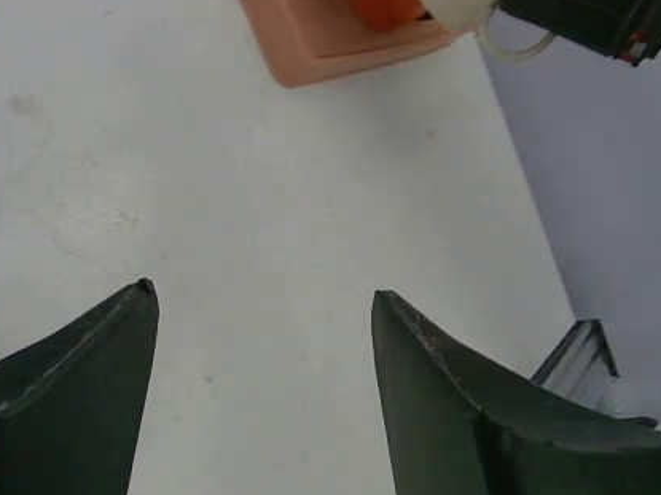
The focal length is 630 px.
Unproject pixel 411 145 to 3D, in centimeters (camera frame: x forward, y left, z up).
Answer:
(67.5, -8.6, 10.9)

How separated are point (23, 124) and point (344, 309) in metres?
0.303

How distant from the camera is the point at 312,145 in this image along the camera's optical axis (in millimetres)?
561

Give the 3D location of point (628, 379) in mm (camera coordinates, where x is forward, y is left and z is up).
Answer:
(926, -422, -188)

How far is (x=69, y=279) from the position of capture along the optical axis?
37.9 cm

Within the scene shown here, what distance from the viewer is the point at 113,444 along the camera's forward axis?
0.382ft

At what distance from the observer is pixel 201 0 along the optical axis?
494 millimetres

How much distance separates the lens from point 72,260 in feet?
1.254

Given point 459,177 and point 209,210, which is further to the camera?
point 459,177

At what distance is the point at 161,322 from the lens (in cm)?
42.2

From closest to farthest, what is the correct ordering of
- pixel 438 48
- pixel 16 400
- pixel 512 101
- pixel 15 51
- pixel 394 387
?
pixel 16 400 < pixel 394 387 < pixel 15 51 < pixel 438 48 < pixel 512 101

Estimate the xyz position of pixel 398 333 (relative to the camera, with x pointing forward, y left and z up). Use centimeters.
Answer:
(11.8, -1.2, -1.6)

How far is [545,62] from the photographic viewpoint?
2.734ft

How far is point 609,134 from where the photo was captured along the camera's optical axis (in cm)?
82.0

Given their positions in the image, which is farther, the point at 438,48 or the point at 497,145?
the point at 497,145

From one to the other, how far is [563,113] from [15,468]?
867mm

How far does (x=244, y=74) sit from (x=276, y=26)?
48 millimetres

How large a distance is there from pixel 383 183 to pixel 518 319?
27.4 cm

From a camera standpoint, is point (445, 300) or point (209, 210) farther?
point (445, 300)

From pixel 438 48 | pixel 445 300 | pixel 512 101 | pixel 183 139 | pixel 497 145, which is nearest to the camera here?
pixel 183 139

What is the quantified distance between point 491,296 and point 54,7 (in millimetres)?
546

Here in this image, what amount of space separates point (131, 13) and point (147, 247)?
0.174 m

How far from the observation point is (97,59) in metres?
0.417
